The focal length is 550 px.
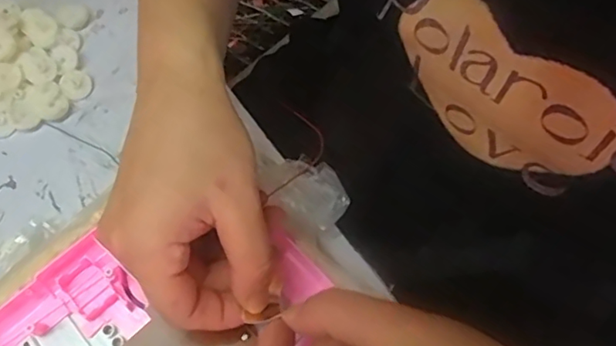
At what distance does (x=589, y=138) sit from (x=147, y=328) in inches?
8.68

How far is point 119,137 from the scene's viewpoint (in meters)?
0.369

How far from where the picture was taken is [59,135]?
0.363 meters

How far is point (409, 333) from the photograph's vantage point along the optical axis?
0.757 feet

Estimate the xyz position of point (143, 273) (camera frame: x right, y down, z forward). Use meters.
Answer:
(-0.070, 0.042, 0.227)

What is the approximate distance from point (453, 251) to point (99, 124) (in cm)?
26.0

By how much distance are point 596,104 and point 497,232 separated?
17.8cm

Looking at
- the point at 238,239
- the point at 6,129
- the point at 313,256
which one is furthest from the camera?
the point at 6,129

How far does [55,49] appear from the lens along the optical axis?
384mm

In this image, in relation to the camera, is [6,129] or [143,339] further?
[6,129]

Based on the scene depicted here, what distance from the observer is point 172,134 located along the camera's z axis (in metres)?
0.233

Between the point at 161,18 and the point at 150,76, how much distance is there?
0.042m

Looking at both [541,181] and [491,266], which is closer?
[541,181]

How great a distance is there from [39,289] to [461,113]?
0.239 m

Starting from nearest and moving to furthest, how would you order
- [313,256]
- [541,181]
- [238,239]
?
[238,239]
[541,181]
[313,256]

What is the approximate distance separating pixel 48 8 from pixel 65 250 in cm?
21.7

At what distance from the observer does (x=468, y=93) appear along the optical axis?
10.46 inches

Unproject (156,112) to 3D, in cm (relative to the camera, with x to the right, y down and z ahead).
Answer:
(-6.9, -2.8, 24.0)

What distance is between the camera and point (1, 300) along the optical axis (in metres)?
0.277

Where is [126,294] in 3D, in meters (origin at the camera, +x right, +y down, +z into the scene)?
(-0.101, 0.067, 0.294)

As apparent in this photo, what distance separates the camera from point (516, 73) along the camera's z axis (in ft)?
0.793

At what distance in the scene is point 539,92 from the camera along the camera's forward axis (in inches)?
9.43

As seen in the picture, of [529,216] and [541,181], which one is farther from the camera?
[529,216]
